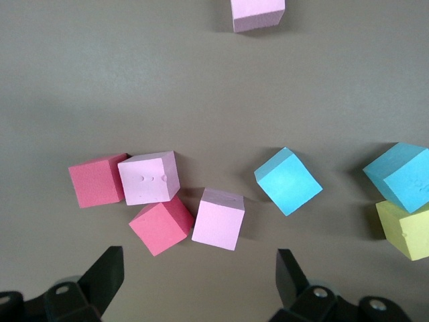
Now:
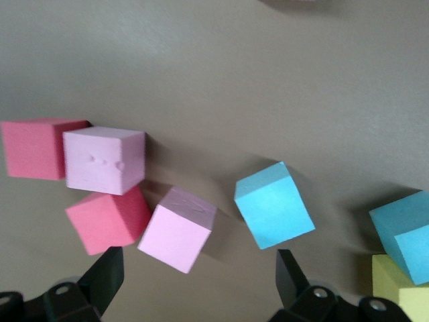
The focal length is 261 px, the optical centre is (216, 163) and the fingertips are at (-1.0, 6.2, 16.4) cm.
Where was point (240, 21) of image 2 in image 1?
[227, 51]
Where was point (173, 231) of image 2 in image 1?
[216, 218]
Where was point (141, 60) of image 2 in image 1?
[159, 97]
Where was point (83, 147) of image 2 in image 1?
[134, 171]
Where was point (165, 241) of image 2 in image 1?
[212, 228]
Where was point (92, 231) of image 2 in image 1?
[152, 235]
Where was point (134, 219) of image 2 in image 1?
[181, 219]
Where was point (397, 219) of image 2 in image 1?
[384, 167]
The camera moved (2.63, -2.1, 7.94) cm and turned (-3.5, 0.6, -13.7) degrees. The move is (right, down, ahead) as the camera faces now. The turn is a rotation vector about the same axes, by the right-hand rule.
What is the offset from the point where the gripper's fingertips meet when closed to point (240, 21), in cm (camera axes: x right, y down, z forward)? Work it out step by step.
Same point in image 1: (227, 51)
Lens distortion: small
Without the rotation = (227, 51) rotated by (3.5, -0.6, 13.7) degrees = (253, 38)
Disparity in y = 38 − 21 = 17 px
Pixels from centre = 38 − 163 = -125 px
Depth = (focal length × move down − pixels from centre × move ahead) / disparity = (261 × (-2.1) − (-125) × 7.94) / 17 = (-548.1 − (-992.5)) / 17 = 444.4 / 17 = 26.1 cm
Right of the camera = (x − centre x) × depth / focal length = (240 − 216) × 26.1 / 261 = 2.4 cm
Down from the camera = (y − centre y) × depth / focal length = (21 − 163) × 26.1 / 261 = -14.2 cm
From the fingertips = (right, down, depth) − fingertips = (2.4, -14.2, 26.1) − (-1.0, 6.2, 16.4) = (3.4, -20.4, 9.7) cm
Is that point where the fingertips would close? no
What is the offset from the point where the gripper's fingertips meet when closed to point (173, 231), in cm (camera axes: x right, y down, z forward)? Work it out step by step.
Same point in image 1: (216, 218)
Lens distortion: small
Without the rotation = (216, 218) rotated by (3.5, -0.6, 13.7) degrees = (202, 200)
Disparity in y = 200 − 231 = -31 px
Pixels from centre = 200 − 163 = 37 px
Depth = (focal length × move down − pixels from centre × move ahead) / disparity = (261 × (-2.1) − 37 × 7.94) / (-31) = (-548.1 − 293.78) / (-31) = -841.88 / (-31) = 27.2 cm
Right of the camera = (x − centre x) × depth / focal length = (173 − 216) × 27.2 / 261 = -4.5 cm
Down from the camera = (y − centre y) × depth / focal length = (231 − 163) × 27.2 / 261 = 7.1 cm
From the fingertips = (right, down, depth) − fingertips = (-4.5, 7.1, 27.2) − (-1.0, 6.2, 16.4) = (-3.5, 0.9, 10.8) cm
Is that point where the fingertips would close? no
